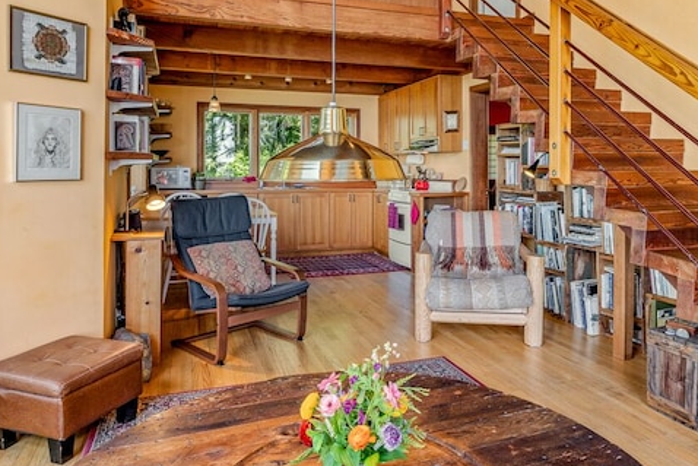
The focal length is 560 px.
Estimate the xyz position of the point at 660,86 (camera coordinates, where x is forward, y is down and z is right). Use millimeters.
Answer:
(3633, -1030, 2180)

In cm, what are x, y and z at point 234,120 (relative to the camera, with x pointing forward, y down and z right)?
(759, -160, -153)

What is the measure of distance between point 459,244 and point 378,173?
2715mm

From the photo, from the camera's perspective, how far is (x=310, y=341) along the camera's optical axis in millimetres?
4126

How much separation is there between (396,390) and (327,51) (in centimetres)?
393

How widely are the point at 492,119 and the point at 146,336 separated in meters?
4.04

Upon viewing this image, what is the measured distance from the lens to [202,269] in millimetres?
3999

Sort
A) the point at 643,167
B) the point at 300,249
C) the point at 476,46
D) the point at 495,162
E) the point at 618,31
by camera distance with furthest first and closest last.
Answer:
the point at 300,249, the point at 495,162, the point at 476,46, the point at 643,167, the point at 618,31

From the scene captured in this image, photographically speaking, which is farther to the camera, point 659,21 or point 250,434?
point 659,21

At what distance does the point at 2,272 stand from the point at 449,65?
412cm

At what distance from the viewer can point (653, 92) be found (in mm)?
3706

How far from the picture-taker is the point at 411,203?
598 cm

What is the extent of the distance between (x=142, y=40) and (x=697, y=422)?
3.58 meters

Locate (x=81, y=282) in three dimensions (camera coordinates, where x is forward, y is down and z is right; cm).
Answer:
(307, 23, -138)

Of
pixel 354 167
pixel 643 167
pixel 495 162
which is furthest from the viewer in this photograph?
pixel 495 162

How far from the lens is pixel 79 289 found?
3.07 m

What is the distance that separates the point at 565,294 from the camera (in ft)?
14.4

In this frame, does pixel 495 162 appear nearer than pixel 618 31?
No

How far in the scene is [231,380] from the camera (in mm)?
3398

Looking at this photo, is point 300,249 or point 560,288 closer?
point 560,288

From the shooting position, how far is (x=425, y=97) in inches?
246

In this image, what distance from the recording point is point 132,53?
3.56 meters

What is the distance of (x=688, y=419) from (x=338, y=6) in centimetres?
336
